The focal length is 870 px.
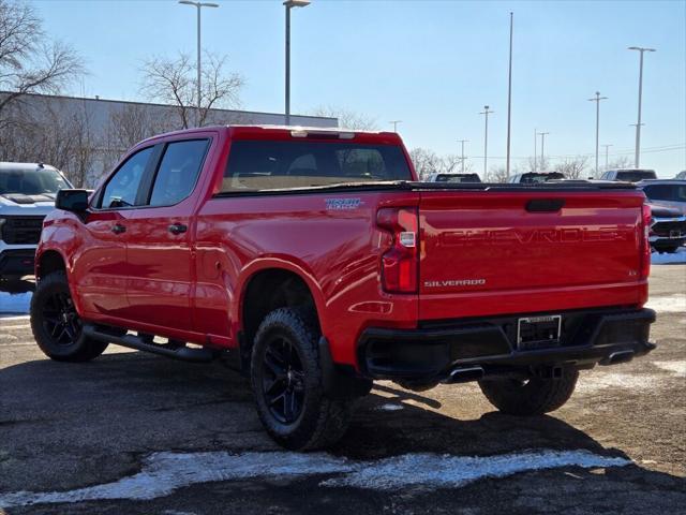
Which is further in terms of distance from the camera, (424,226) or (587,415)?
(587,415)

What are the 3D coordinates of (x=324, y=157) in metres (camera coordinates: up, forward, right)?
(0.76, 6.55, -0.14)

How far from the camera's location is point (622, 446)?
521cm

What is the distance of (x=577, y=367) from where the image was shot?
5.18 m

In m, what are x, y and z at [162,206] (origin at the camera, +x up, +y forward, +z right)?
(0.37, 6.29, -1.31)

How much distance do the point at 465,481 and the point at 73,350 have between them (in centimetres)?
455

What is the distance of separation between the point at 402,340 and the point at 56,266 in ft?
16.1

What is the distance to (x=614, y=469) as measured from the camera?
15.7 feet

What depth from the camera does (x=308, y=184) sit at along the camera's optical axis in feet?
21.2

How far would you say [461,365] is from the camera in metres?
4.52

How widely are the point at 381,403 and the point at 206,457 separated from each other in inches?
68.1

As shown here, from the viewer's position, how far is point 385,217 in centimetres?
436

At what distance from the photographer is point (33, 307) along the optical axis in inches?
320

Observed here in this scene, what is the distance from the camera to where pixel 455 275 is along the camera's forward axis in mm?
4480

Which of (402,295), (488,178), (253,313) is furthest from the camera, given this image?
(488,178)

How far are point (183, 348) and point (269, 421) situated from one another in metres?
1.20

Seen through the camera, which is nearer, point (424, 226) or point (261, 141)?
point (424, 226)

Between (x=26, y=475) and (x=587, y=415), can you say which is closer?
(x=26, y=475)

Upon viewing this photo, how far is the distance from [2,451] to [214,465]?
4.21ft

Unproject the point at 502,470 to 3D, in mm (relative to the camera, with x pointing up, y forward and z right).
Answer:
(-1159, 4734, 867)

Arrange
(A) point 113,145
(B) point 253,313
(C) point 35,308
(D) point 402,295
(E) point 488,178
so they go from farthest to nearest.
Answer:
(E) point 488,178 → (A) point 113,145 → (C) point 35,308 → (B) point 253,313 → (D) point 402,295

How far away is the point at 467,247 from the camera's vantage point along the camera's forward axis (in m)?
4.50

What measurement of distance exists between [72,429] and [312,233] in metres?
2.10
